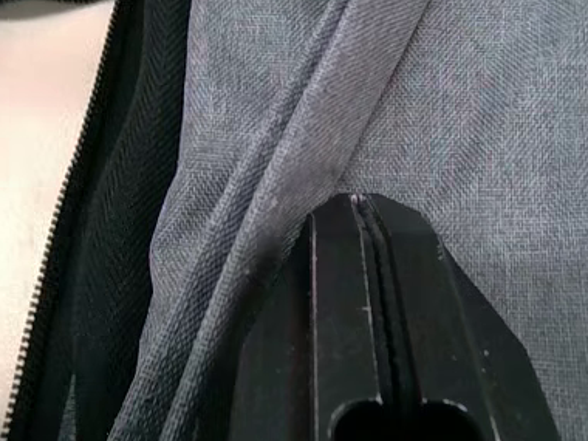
> Checking: how far is the grey padded strap @ x=321, y=146 from my camera right now?
That's 91 millimetres.
> Depth of the spot at x=546, y=231 from the viewer?
It's 93 millimetres away.
> Compared to the spot at x=369, y=259, how much farther from the lens is the spot at x=130, y=121?
Approximately 29 millimetres.
> How far does the spot at x=177, y=59 lie from the point of view of this shot?
The spot at x=177, y=59 sits about 108 millimetres away.
